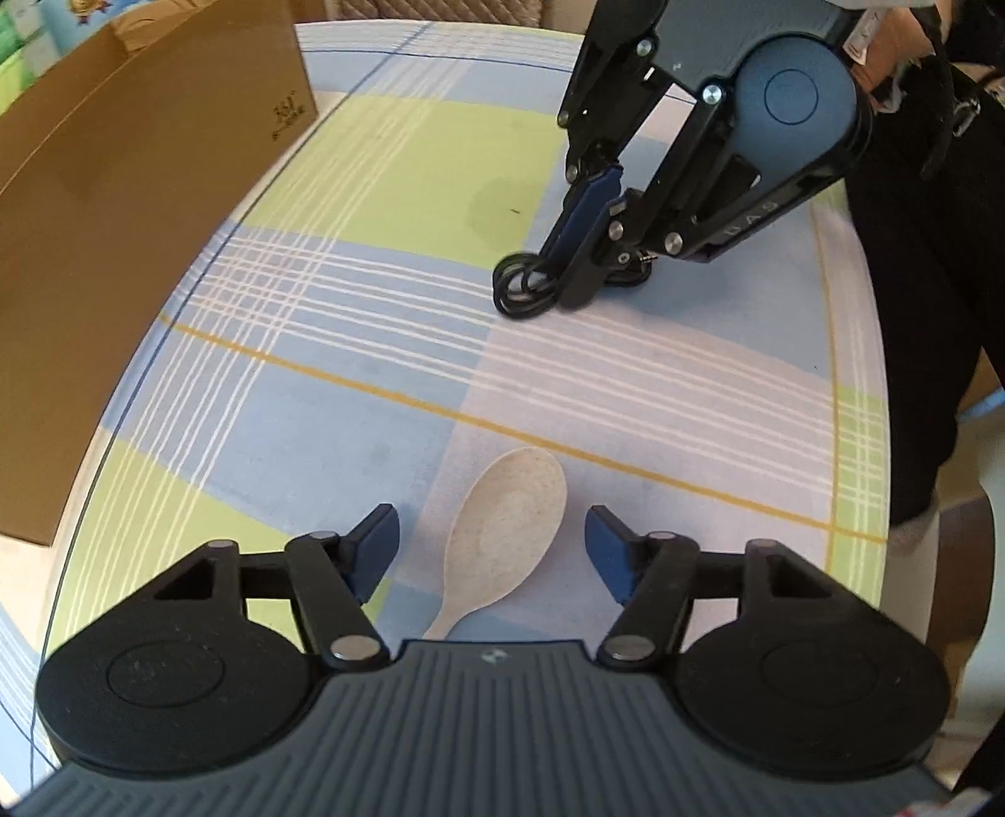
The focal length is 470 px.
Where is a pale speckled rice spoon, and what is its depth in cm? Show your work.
Position in the image: (502, 535)
Edges: (452, 526), (534, 570)
Size in the image = √((534 − 452)² + (570 − 526)²) = 93 px
True size ≈ 3.2 cm
Depth = focal length × true size ÷ size in the image = 470 × 3.2 ÷ 93 = 16.2 cm
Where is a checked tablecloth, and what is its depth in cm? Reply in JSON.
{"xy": [352, 208], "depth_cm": 23.6}
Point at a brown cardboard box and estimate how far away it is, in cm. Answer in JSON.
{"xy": [126, 251], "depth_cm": 16.8}
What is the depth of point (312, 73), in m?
0.309
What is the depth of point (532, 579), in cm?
16.1
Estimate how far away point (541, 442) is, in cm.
18.2
